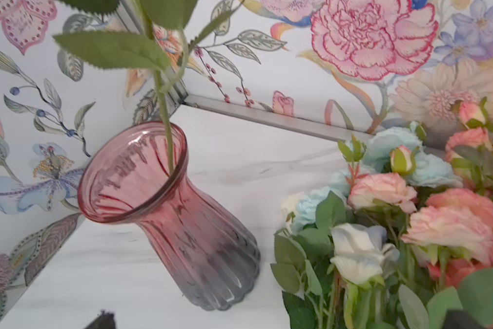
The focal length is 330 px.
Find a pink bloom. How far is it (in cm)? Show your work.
Location: (371, 36)
Edges: (311, 27), (435, 32)
Span in the image = sqrt((435 - 311)**2 + (32 - 27)**2) = 124 px
Actual span ~ 14.8 cm
Depth = focal length * actual span / span in the image = 330 * 14.8 / 124 = 39.4 cm
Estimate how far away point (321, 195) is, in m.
0.365
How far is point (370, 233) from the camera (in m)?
0.303
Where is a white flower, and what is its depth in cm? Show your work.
Location: (361, 258)
Edges: (335, 254), (398, 255)
Span in the image = sqrt((398 - 335)**2 + (255 - 254)**2) = 63 px
Actual span ~ 5.7 cm
Depth = focal length * actual span / span in the image = 330 * 5.7 / 63 = 29.9 cm
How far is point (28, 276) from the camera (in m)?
0.576
